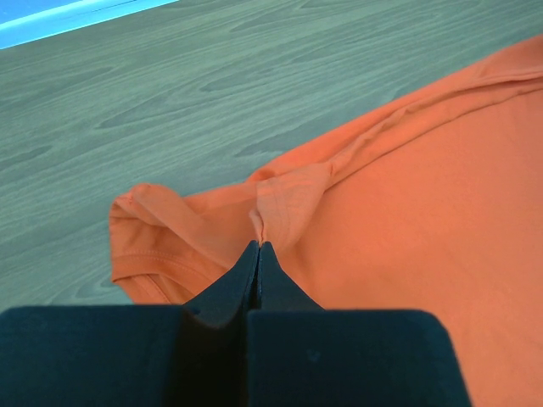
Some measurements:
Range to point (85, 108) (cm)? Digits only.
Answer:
36.8
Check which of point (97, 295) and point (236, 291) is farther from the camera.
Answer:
point (97, 295)
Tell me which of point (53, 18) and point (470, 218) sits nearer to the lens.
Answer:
point (470, 218)
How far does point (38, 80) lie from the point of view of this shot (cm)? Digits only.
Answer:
37.6
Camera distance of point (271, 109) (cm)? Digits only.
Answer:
37.5
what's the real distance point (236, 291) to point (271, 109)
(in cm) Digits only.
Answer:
31.7
